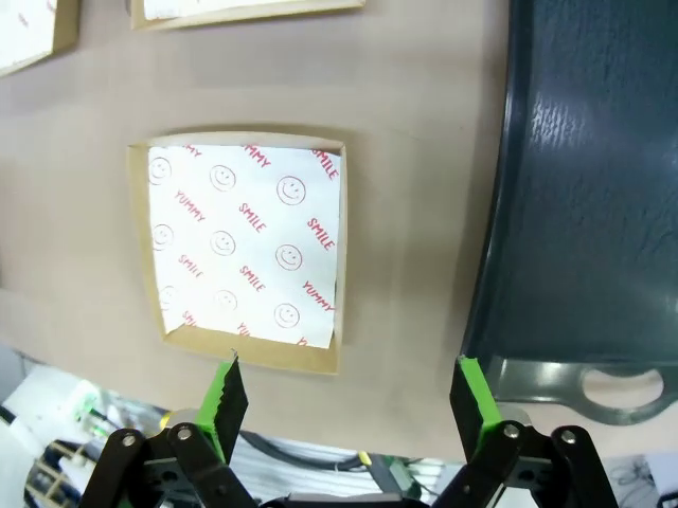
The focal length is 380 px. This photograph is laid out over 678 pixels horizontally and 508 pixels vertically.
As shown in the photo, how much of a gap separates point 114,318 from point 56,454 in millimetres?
3165

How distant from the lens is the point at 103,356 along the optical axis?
0.325 m

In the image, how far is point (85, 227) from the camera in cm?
26.0

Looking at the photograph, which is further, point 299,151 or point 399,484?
point 399,484

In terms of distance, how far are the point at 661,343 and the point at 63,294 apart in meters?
0.517

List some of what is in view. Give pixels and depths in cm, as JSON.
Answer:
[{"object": "empty box", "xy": [244, 248], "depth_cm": 24.2}]

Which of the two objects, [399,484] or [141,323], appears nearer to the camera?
[141,323]

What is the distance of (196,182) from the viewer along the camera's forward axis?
22.7 cm

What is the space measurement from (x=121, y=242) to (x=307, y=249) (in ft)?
0.490

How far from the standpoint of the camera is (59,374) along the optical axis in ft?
1.728

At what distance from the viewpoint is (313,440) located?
317mm

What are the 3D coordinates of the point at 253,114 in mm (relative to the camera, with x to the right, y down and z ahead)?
(-51, -84, 203)

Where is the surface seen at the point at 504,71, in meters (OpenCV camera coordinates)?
(0.083, -0.099, 0.170)

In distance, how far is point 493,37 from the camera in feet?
0.533

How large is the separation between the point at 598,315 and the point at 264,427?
0.936 ft

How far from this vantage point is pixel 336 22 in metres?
0.174

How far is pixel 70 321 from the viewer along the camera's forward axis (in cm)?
31.4

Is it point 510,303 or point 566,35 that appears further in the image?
point 510,303
